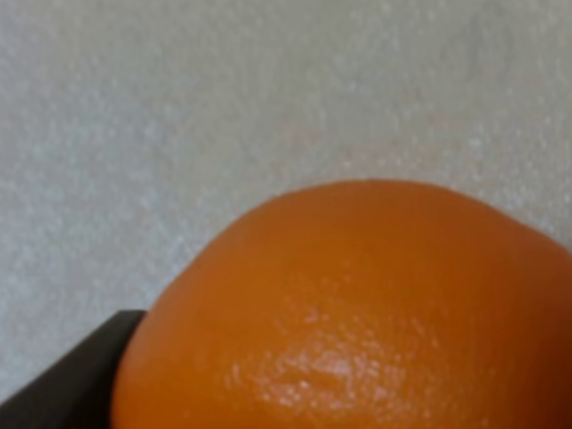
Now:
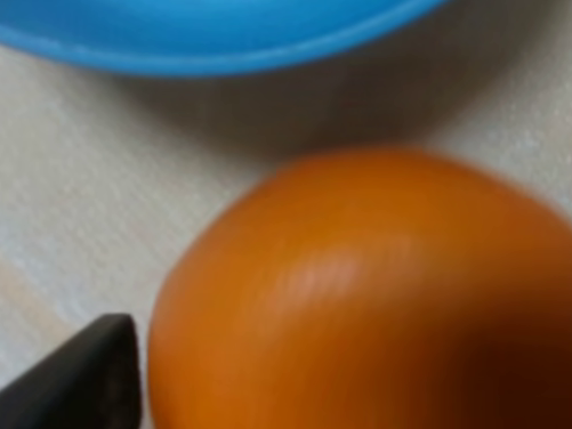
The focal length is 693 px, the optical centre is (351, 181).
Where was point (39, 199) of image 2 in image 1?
out of view
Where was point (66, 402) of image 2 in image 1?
on the gripper
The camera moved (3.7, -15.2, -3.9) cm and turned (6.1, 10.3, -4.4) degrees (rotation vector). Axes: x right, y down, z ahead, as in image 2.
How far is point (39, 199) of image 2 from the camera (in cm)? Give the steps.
Match in image 1: out of view, so can't triangulate
Estimated depth ~ 14.1 cm
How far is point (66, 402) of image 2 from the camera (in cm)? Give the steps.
Match in image 1: it moves with the camera, so can't triangulate
Estimated depth ~ 8.5 cm
